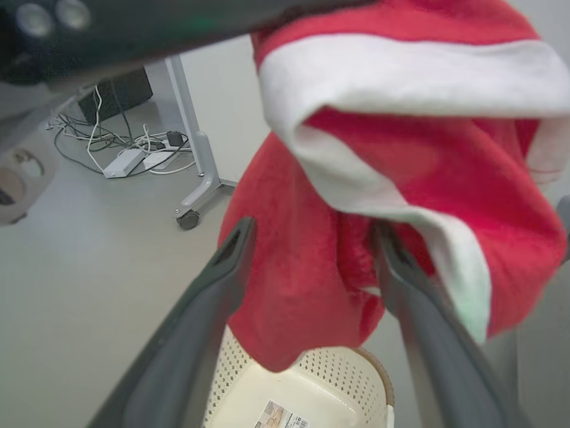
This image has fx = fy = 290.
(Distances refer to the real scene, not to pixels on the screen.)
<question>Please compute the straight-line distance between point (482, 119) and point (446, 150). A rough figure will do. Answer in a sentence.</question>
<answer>It comes to 10 mm.</answer>
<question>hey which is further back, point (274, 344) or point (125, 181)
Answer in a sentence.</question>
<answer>It's point (125, 181).</answer>
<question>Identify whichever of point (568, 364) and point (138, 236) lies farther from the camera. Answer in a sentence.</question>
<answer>Point (138, 236) lies farther out.</answer>
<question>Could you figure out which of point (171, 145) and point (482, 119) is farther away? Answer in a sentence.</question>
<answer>Point (171, 145) is further away.</answer>
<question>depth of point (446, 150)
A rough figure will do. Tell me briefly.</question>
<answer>Around 63 mm.</answer>
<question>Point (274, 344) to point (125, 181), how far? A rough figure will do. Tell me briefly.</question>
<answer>Estimated: 1224 mm.</answer>
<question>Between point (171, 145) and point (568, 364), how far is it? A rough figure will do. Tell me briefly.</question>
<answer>Around 1438 mm, point to point.</answer>
